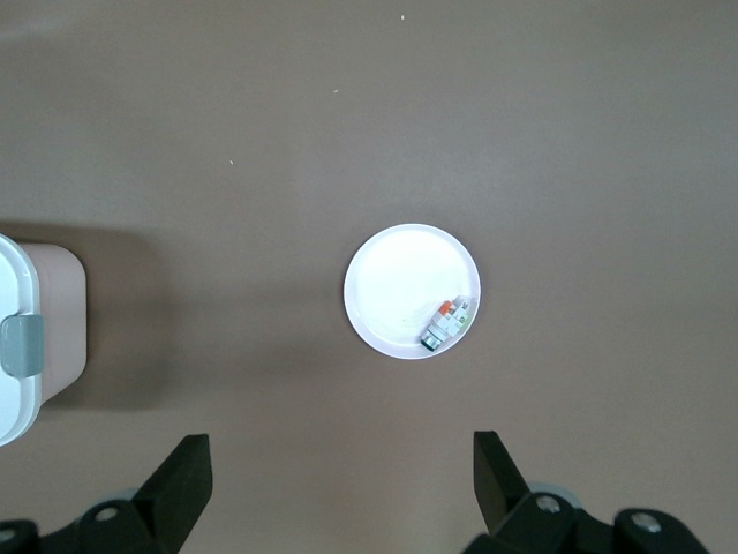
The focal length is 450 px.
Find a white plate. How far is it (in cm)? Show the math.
Pixel: (411, 268)
Opposite edges: (344, 291), (480, 291)
Size in the image = 480 - 344 = 136 px
Physical size ≈ 18.5 cm
Distance from the camera = focal length × physical size / size in the image = 450 × 18.5 / 136 = 61.2 cm
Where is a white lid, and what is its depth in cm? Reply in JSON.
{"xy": [19, 279], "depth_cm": 45.6}
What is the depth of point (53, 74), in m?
0.579
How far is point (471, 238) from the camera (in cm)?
61.3
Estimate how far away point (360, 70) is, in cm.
58.7
